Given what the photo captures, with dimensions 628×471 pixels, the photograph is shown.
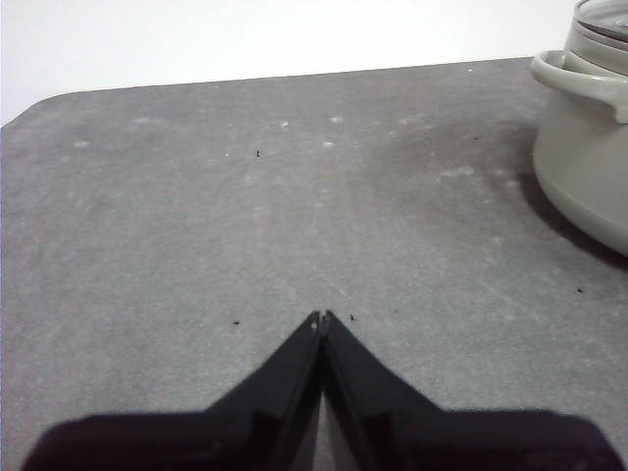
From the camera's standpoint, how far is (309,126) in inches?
20.75

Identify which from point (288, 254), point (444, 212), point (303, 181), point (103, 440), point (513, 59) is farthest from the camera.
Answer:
point (513, 59)

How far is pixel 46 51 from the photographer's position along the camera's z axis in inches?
25.55

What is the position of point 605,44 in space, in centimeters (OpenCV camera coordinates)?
(16.8, -11.3, 26.4)

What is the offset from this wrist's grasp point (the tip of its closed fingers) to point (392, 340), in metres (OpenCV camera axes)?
(0.040, 0.030, 0.134)

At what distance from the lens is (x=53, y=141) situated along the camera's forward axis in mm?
525

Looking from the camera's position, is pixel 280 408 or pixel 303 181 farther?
pixel 303 181

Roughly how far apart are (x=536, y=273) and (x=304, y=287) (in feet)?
0.507

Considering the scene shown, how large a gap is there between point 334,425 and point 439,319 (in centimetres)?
17.8

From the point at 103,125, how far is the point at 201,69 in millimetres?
193

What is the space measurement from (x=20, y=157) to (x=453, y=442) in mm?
570

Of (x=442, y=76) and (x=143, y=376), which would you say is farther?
(x=442, y=76)

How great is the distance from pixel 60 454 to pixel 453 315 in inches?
9.70

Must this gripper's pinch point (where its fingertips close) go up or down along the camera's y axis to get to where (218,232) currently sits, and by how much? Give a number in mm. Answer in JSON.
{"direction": "up", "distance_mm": 33}

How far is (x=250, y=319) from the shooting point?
275 millimetres

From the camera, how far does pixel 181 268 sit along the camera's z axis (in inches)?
12.57

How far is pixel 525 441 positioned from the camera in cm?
5.2

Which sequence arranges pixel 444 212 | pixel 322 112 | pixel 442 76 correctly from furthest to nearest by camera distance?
pixel 442 76 > pixel 322 112 > pixel 444 212

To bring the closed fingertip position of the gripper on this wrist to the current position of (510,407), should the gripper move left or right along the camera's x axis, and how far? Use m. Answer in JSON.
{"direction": "right", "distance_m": 0.092}

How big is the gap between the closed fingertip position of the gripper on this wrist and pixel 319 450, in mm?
108

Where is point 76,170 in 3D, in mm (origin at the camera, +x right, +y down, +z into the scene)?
(-251, -67, 458)

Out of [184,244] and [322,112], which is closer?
[184,244]

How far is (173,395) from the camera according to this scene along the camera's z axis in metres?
0.234

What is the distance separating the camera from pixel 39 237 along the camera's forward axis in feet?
1.179

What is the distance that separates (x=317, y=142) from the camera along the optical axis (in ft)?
1.595

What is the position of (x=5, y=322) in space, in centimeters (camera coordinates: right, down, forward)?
(-20.0, 5.5, 28.3)

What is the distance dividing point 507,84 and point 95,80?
599 mm
